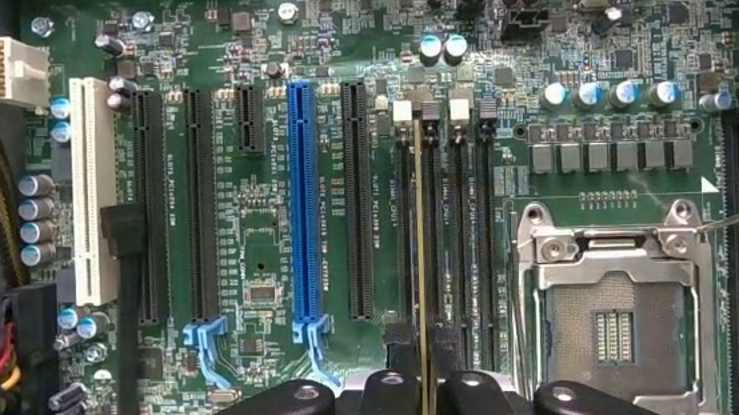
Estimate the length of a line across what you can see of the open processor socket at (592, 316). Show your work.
Real size ≈ 7.5 cm
Edges: (518, 318), (715, 315)
Size in pixels = sqrt((715 - 518)^2 + (318 - 315)^2) = 197 px
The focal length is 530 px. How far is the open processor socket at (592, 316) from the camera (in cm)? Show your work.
Distance = focal length * real size / size in pixels = 530 * 7.5 / 197 = 20.2 cm
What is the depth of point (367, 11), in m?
0.206
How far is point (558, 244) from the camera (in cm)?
19.6
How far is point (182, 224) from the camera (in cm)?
20.8
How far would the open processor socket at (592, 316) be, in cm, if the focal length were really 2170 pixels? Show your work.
Distance = focal length * real size / size in pixels = 2170 * 7.5 / 197 = 82.6 cm
